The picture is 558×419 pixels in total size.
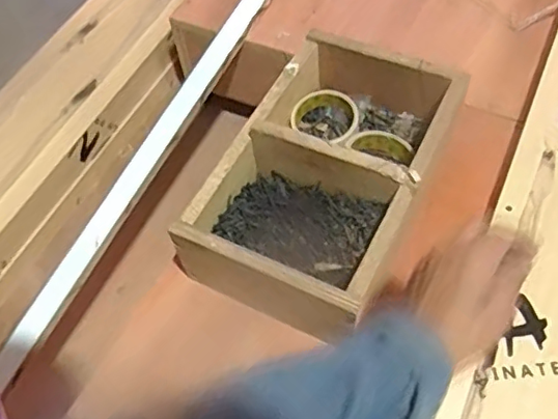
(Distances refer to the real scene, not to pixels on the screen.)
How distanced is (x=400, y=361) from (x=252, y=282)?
356 mm

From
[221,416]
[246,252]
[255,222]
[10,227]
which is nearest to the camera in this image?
[221,416]

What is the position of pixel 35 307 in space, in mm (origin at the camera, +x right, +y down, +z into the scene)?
(-316, 127, 773)

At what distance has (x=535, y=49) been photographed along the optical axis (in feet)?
2.87

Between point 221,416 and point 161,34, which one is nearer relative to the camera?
point 221,416

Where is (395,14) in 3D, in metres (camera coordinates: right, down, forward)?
(0.189, -0.317, 0.965)

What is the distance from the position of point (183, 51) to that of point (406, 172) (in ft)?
2.07

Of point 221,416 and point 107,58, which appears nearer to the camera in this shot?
point 221,416

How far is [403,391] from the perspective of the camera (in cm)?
37.9

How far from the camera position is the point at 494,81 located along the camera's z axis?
85.8 centimetres

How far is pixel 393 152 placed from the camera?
753mm

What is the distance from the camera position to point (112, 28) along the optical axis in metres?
1.12

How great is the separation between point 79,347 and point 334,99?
0.55 m

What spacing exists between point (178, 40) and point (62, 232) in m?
0.41

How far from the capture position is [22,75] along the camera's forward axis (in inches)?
42.16

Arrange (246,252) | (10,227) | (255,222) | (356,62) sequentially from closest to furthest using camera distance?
(246,252), (255,222), (356,62), (10,227)

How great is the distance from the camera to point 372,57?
75.0cm

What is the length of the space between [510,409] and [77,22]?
100.0 cm

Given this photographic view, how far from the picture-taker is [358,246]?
644 mm

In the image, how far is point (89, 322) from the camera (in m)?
0.95

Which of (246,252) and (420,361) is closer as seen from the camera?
(420,361)

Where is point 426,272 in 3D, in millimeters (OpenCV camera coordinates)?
(106, 45, 425)

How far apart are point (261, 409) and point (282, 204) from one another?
391 millimetres
